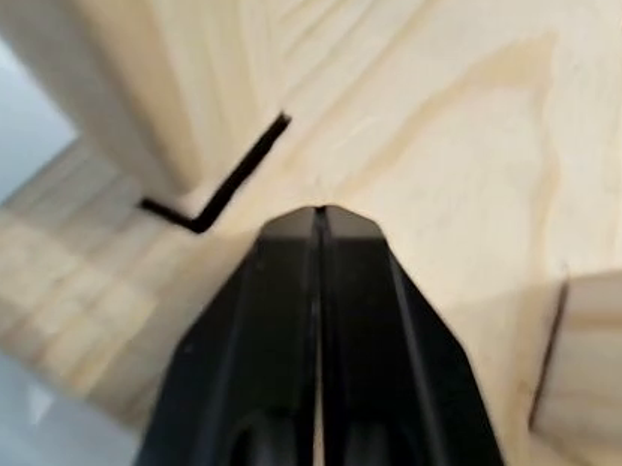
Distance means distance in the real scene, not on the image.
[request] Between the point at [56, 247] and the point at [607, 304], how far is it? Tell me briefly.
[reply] 11.0 centimetres or so.
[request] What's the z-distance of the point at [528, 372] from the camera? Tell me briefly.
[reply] About 9.9 centimetres.
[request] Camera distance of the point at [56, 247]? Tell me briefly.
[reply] 8.7 centimetres from the camera.
